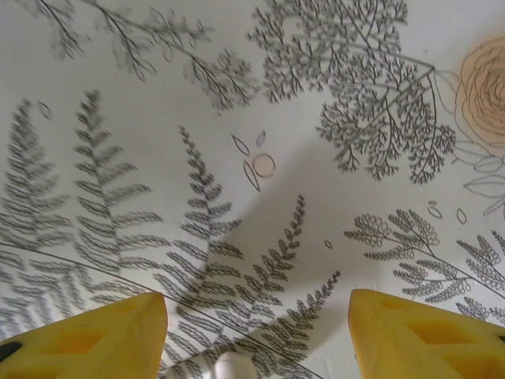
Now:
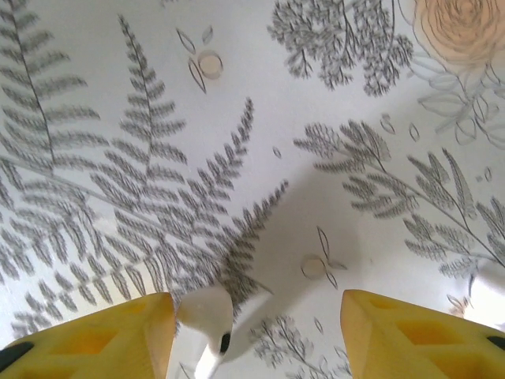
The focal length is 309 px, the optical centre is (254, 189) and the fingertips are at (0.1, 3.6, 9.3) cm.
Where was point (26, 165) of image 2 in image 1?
[96, 266]
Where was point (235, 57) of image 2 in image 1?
[286, 157]
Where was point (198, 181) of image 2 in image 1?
[253, 275]
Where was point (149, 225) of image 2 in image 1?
[208, 318]
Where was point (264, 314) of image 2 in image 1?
out of view
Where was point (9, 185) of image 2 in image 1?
[80, 285]
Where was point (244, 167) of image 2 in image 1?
[297, 260]
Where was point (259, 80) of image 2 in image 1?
[310, 177]
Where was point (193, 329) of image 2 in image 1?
out of view
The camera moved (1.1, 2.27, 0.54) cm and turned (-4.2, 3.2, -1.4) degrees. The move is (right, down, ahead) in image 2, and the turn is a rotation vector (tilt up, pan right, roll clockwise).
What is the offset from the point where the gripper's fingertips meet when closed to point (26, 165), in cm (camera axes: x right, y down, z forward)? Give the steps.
Same point in image 1: (96, 266)
Lens distortion: small
With the camera's turn undone = (96, 266) rotated by (4.2, -3.2, 1.4) degrees = (75, 240)
Parallax in y = 240 - 165 = 75 px
Pixels from centre = 240 - 189 = 51 px
Depth = (focal length · move down - pixels from centre · move ahead) / parallax = (309 · 2.27 - 51 · 0.54) / 75 = (701.43 - 27.54) / 75 = 673.89 / 75 = 9.0 cm
Right of the camera = (x - centre x) · depth / focal length = (26 - 254) · 9.0 / 309 = -6.6 cm
Down from the camera = (y - centre y) · depth / focal length = (165 - 189) · 9.0 / 309 = -0.7 cm
From the fingertips = (right, down, depth) - fingertips = (-6.6, -0.7, 9.0) - (0.1, 3.6, 9.3) = (-6.7, -4.3, -0.3) cm
Between the fingers? no
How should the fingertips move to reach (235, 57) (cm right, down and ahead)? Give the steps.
Same point in image 1: (286, 157)
Lens distortion: small
With the camera's turn undone = (286, 157) rotated by (4.2, -3.2, 1.4) degrees = (270, 135)
Parallax in y = 135 - 57 = 78 px
Pixels from centre = 135 - 189 = -54 px
Depth = (focal length · move down - pixels from centre · move ahead) / parallax = (309 · 2.27 - (-54) · 0.54) / 78 = (701.43 - (-29.16)) / 78 = 730.59 / 78 = 9.4 cm
Right of the camera = (x - centre x) · depth / focal length = (235 - 254) · 9.4 / 309 = -0.6 cm
Down from the camera = (y - centre y) · depth / focal length = (57 - 189) · 9.4 / 309 = -4.0 cm
From the fingertips = (right, down, depth) - fingertips = (-0.6, -4.0, 9.4) - (0.1, 3.6, 9.3) = (-0.7, -7.6, 0.1) cm
Between the fingers? no
